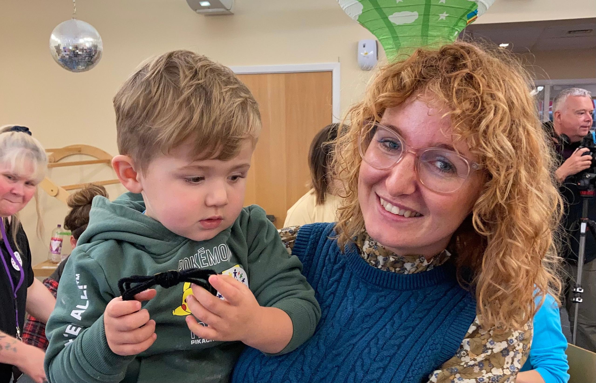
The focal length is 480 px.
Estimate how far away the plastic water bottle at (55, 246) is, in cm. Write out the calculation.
Opposite edges: (57, 224), (54, 263)
Actual size ≈ 37.6 cm
Size in the image = √((57 - 54)² + (263 - 224)²) = 39 px
Distance from the camera = focal length × actual size / size in the image = 480 × 37.6 / 39 = 462.8 cm
